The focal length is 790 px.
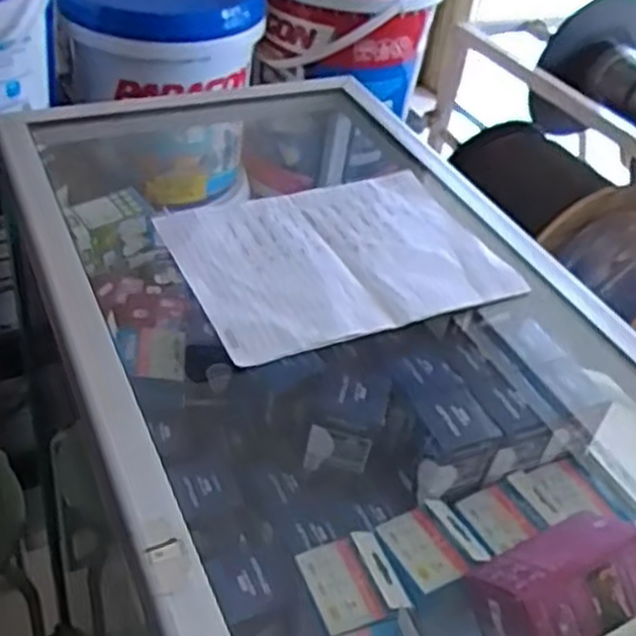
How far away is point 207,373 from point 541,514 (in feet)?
0.941

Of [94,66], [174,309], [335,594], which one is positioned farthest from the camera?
[94,66]

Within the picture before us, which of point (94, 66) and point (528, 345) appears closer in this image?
point (528, 345)

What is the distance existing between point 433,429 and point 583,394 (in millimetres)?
134

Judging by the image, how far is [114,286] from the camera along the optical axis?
808mm

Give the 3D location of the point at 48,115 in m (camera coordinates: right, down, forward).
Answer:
(-0.264, -0.198, 0.748)

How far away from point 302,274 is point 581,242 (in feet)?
3.131

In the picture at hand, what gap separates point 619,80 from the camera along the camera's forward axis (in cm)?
166.8

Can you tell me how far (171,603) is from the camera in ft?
1.284

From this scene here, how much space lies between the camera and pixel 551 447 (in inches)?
25.53

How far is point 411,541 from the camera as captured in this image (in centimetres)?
58.4

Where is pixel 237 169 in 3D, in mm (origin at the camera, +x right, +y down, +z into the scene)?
(-138, -252, 1324)

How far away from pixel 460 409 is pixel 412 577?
0.424ft

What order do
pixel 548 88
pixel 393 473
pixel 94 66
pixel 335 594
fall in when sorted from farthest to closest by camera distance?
pixel 548 88
pixel 94 66
pixel 393 473
pixel 335 594

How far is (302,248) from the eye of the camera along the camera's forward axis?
0.641 metres

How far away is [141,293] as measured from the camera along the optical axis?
785mm

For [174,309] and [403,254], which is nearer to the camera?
[403,254]

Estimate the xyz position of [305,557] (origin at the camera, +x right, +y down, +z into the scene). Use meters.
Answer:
(-0.009, 0.168, 0.561)

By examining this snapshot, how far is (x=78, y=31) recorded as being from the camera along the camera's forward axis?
1.065 meters

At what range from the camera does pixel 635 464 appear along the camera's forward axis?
1.043 metres

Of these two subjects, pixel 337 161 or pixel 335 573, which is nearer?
pixel 335 573

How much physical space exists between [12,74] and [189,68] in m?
0.255

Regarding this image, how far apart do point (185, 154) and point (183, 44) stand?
0.168m
